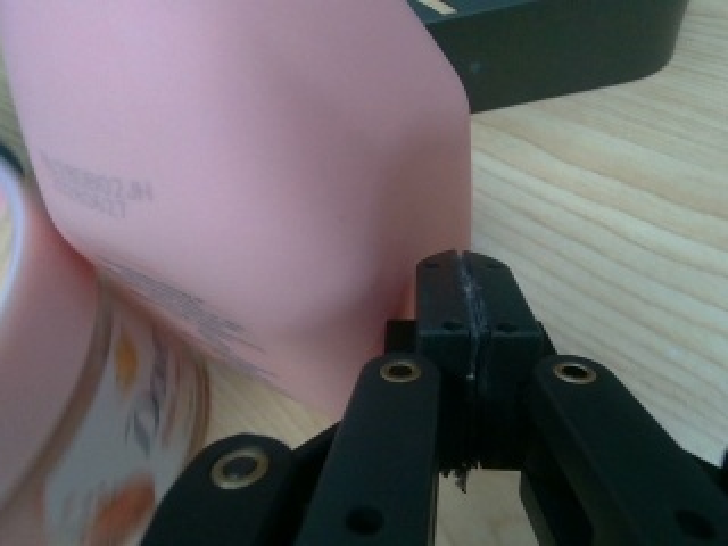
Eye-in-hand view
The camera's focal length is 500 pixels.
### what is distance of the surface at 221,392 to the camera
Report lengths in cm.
14.8 centimeters from the camera.

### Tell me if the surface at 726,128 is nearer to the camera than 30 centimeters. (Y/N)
Y

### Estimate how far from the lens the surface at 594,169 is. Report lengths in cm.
Looks like 16.2 centimeters.

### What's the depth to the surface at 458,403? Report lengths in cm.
It's roughly 8.0 centimeters from the lens.

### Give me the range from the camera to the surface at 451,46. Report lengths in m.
It's roughly 0.163 meters from the lens.

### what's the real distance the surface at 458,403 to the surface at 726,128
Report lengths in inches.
Straight line: 6.1 inches.

